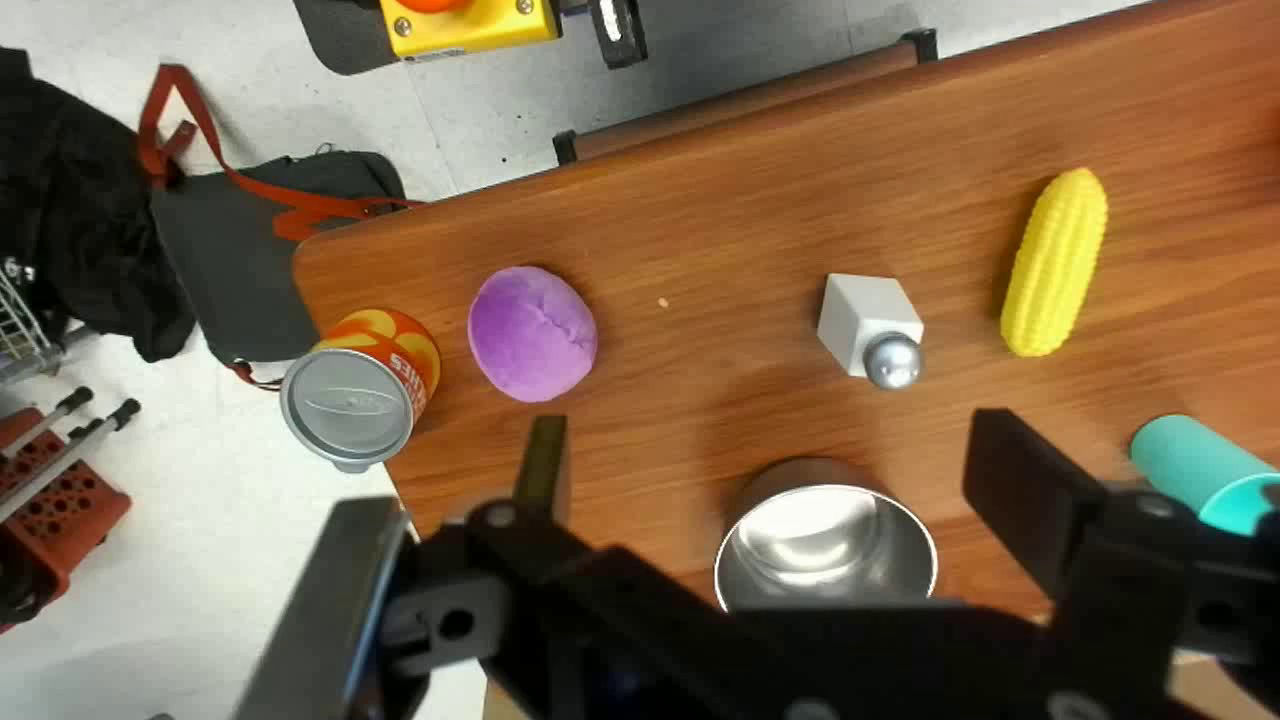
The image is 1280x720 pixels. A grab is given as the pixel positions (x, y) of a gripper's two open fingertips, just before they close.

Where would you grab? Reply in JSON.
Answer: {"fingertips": [[457, 289], [614, 361]]}

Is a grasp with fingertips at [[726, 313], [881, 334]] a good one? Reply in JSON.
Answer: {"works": false, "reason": "finger_hits_object"}

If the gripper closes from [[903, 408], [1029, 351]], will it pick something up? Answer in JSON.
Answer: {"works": false, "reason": "misses"}

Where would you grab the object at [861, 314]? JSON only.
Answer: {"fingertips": [[818, 373], [938, 307]]}

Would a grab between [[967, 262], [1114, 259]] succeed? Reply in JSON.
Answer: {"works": true}

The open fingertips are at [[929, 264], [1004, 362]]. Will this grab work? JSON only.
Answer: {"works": false, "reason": "slips"}

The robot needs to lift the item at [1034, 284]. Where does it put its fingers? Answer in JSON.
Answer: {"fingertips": [[961, 266], [1120, 257]]}

